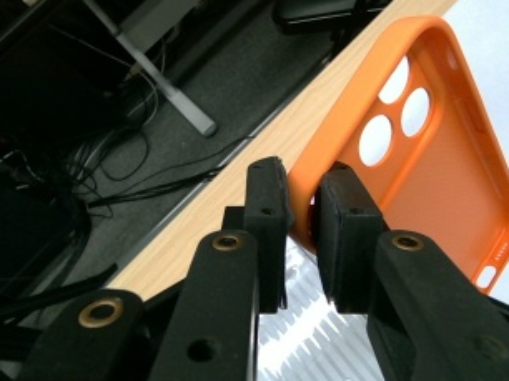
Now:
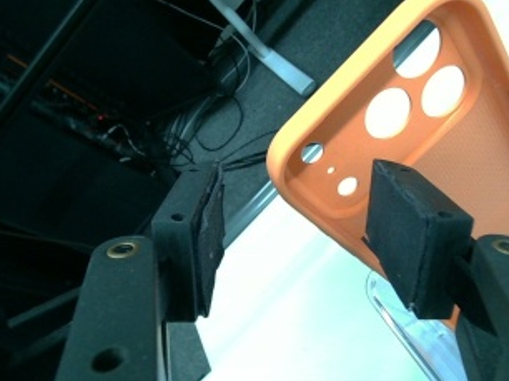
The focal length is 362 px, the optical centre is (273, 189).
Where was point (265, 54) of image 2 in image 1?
[172, 93]
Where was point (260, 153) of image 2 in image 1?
[165, 185]
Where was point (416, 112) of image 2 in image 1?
moved
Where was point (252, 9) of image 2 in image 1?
[161, 50]
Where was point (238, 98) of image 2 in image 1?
[145, 132]
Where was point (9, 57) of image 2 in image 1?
out of view
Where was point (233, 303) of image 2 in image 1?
hidden
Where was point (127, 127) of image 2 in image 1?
[25, 153]
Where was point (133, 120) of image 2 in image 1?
[33, 146]
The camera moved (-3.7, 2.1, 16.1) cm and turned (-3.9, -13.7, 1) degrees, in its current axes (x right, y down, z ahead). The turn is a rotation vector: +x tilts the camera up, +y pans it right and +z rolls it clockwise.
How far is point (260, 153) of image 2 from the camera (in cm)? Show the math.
Match in image 1: (165, 185)
Lens distortion: small
Without the rotation = (165, 185) rotated by (3.9, 13.7, -1) degrees = (254, 162)
Disparity in y = 162 - 153 = 9 px, too small to triangulate
Depth ~ 132.5 cm
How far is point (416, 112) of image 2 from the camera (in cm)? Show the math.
Match in image 1: it moved, so can't triangulate
Depth ~ 11.5 cm
